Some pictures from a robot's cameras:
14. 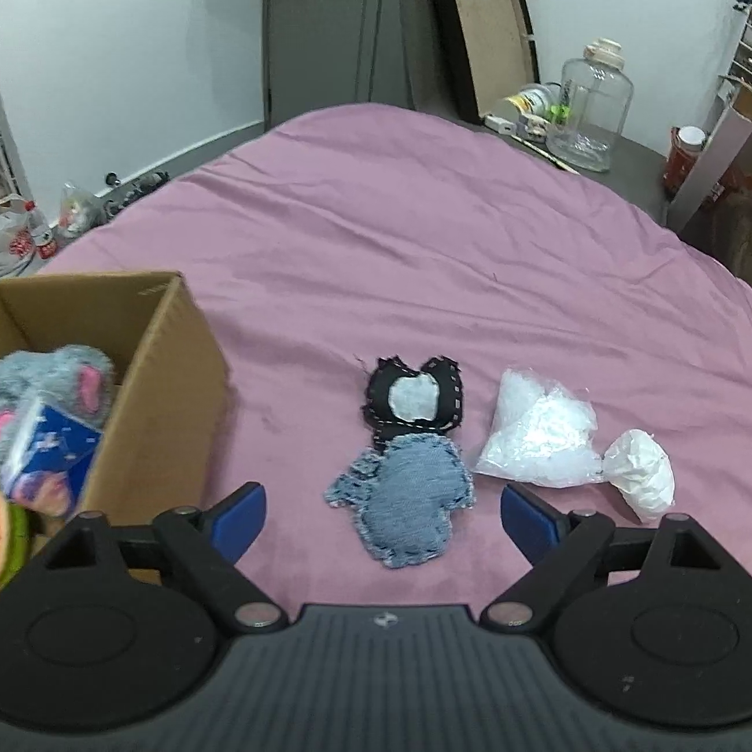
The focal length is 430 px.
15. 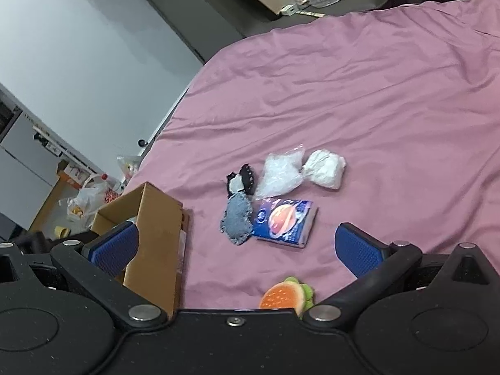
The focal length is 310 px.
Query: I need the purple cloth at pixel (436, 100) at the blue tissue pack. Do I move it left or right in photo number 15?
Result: left
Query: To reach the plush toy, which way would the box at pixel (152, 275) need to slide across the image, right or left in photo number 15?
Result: right
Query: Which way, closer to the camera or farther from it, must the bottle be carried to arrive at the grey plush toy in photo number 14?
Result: closer
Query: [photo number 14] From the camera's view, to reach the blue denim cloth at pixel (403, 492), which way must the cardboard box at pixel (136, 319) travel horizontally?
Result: right
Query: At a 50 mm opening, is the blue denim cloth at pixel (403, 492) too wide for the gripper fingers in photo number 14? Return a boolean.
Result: true
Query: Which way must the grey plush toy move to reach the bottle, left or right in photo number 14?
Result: right
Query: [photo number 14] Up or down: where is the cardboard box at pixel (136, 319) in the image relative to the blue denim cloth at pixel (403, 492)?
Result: up
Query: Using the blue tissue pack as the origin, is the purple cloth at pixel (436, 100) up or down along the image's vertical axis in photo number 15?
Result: up
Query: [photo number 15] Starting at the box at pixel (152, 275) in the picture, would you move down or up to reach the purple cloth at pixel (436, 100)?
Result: up
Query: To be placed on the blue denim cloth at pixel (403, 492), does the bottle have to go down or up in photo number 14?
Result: down
